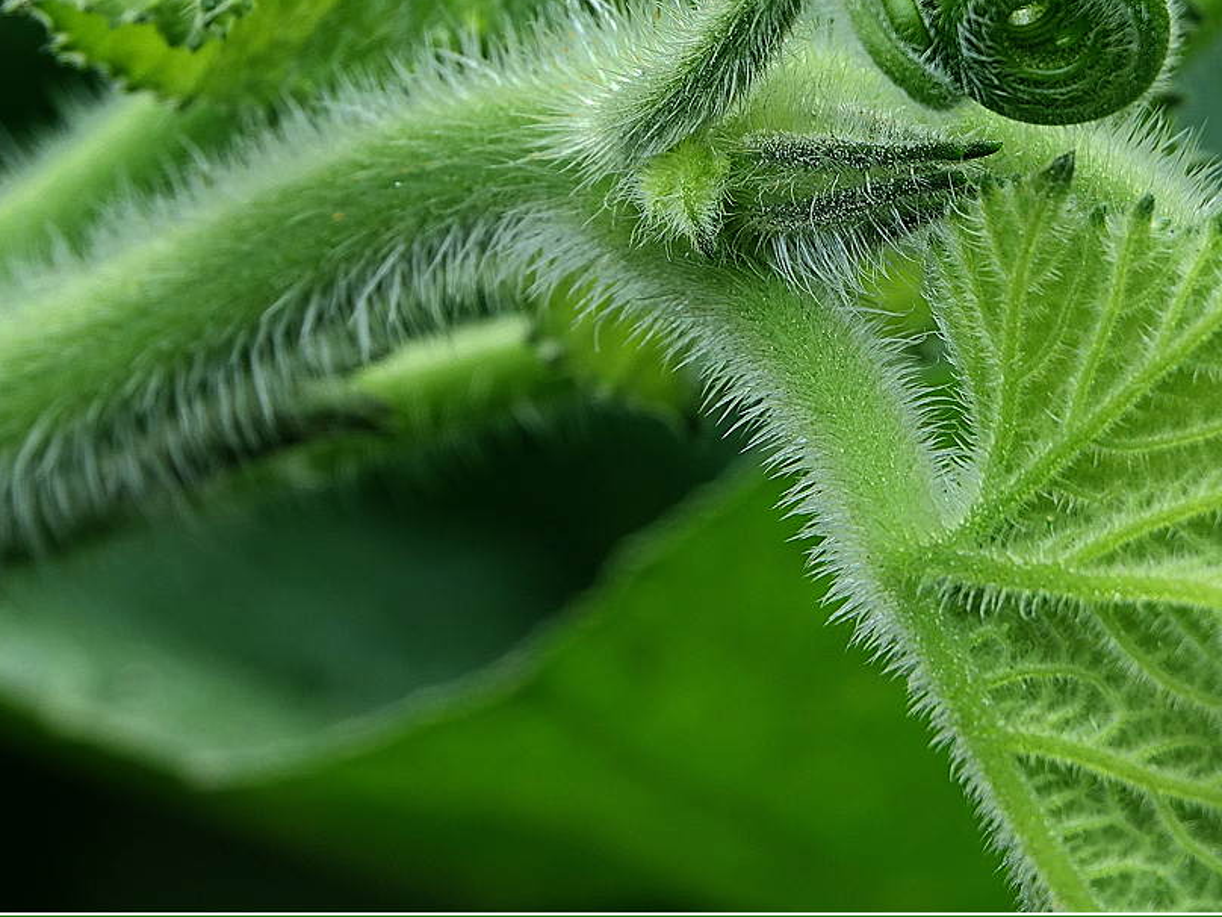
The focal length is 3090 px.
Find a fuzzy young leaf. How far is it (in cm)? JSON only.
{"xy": [1157, 560], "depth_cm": 16.1}
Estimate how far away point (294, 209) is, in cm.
18.6
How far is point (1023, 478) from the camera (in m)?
0.163
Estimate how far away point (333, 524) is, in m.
0.305
